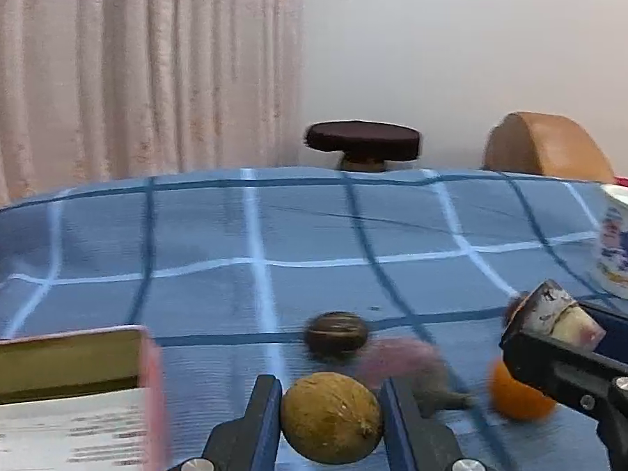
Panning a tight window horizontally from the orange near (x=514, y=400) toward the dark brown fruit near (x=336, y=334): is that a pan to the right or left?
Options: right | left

left

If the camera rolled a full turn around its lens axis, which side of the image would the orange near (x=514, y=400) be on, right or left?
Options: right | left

right

